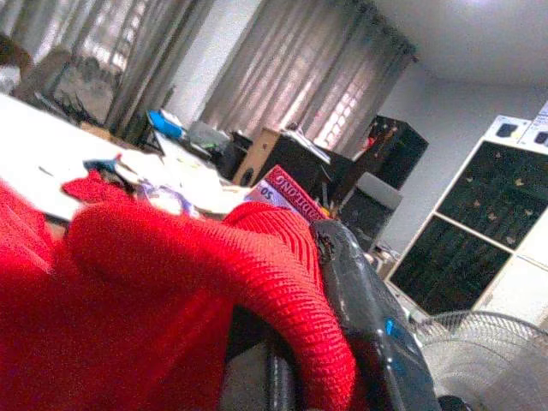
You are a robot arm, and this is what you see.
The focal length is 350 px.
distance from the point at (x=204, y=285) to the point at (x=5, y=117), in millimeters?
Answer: 1077 mm.
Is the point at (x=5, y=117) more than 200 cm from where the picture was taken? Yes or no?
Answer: No.
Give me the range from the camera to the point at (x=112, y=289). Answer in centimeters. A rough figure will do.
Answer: 8 cm.
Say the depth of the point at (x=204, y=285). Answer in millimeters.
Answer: 63 mm.
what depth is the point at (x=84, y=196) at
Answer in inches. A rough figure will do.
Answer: 27 in.
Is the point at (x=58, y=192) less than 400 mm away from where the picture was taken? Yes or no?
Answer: No.
